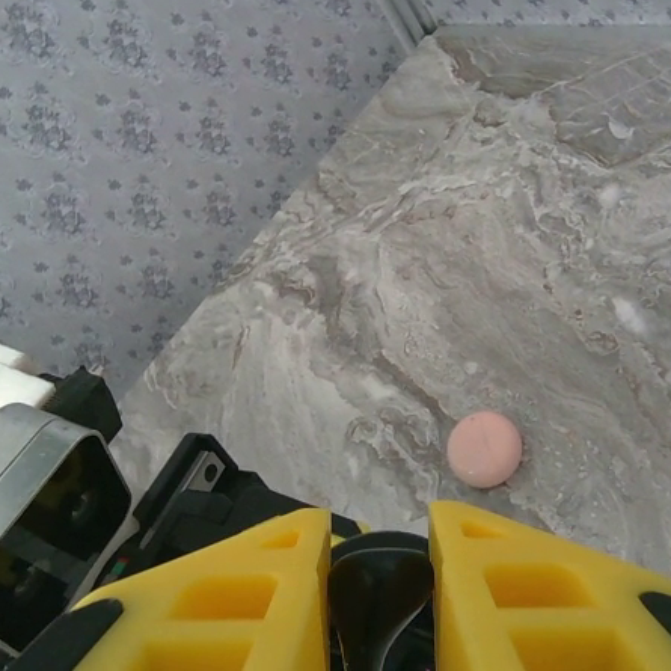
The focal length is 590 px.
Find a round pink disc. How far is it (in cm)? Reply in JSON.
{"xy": [486, 441], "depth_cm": 37.5}
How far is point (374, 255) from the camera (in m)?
0.564
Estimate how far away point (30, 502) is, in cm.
12.0
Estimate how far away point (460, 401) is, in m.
0.425
